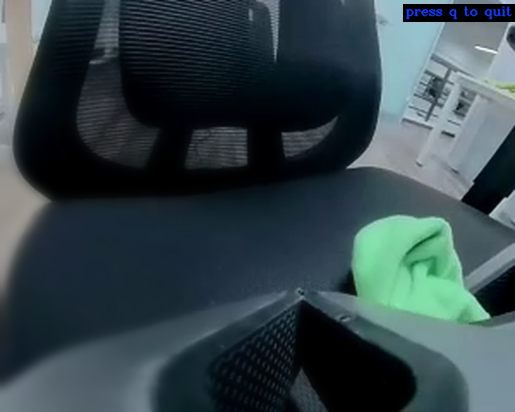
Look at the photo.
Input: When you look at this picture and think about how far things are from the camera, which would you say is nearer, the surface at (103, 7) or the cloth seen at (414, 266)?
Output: The cloth seen at (414, 266)
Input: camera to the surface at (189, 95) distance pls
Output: 26.5 centimeters
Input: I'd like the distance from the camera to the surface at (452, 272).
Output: 12.6 centimeters
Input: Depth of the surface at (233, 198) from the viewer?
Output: 28.1 centimeters
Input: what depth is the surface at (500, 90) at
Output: 109.4 centimeters
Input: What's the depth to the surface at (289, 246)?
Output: 22.3 centimeters
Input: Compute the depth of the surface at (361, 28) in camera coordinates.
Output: 33.2 centimeters
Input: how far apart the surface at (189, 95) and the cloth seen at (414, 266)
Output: 26.1 centimeters
